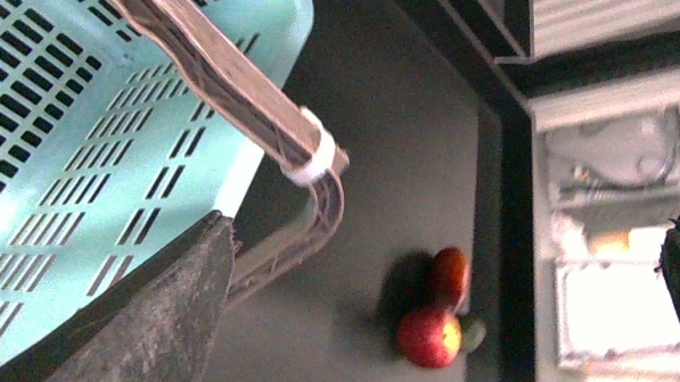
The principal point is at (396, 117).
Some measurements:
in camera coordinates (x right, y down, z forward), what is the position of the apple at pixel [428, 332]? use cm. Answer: (3.9, 26.7, 65.2)
